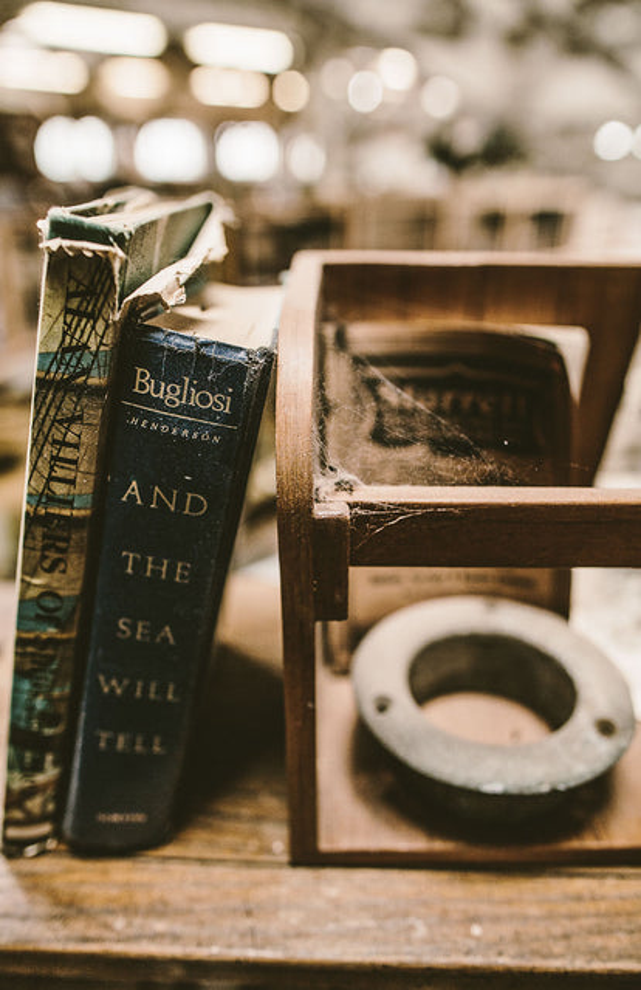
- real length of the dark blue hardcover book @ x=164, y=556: 23.7 centimetres
